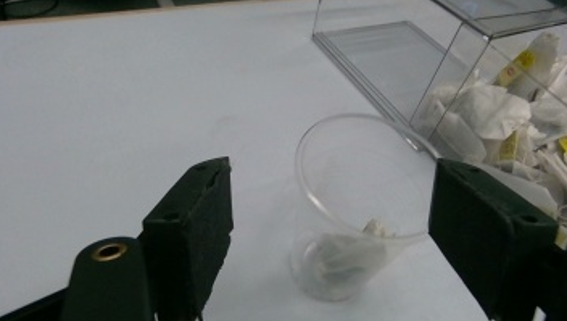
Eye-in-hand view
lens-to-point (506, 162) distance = 23.6 cm
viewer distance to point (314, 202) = 13.8 cm
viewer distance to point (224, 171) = 9.4 cm
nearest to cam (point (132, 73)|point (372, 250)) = point (372, 250)
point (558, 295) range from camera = 6.2 cm
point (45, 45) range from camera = 31.7 cm
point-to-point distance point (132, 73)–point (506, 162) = 30.5 cm
